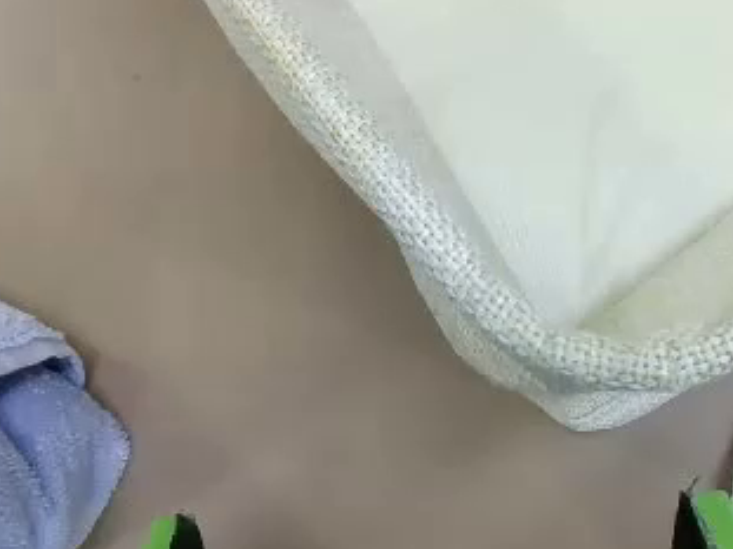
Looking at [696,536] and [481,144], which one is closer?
[696,536]

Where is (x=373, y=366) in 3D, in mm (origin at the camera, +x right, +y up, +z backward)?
(2, -27, -248)

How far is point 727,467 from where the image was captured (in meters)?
0.224

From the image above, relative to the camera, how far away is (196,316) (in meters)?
0.261

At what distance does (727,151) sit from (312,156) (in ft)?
0.406

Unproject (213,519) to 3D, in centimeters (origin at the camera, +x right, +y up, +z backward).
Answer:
(-4.7, -7.5, -25.2)

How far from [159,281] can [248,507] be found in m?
0.076

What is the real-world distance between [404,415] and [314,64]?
0.143 m

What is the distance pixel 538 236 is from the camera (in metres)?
0.237

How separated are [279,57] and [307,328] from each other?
13.9 centimetres

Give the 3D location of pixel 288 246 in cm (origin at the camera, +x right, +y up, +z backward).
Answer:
(-2.4, 0.9, -25.8)

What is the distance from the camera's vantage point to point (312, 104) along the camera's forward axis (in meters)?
0.120

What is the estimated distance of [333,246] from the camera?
255mm

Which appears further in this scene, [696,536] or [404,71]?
[404,71]

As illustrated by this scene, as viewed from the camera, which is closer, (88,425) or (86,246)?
(88,425)

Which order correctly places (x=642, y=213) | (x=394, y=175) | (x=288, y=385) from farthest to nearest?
(x=288, y=385)
(x=642, y=213)
(x=394, y=175)

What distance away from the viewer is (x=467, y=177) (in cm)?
24.3

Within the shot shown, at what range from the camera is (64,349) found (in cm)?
24.5

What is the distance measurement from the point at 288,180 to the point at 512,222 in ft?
0.229

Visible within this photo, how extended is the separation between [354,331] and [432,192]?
5.48 inches

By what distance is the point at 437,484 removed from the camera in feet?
0.787

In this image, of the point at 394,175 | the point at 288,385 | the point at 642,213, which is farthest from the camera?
the point at 288,385

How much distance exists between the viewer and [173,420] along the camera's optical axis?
0.258m
